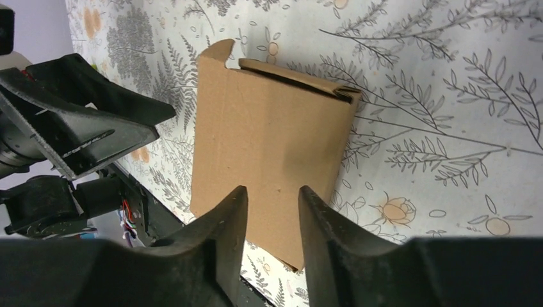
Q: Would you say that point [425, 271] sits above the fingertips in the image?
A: no
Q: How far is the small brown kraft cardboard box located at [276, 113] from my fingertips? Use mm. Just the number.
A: 48
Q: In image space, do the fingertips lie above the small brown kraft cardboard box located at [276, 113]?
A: no
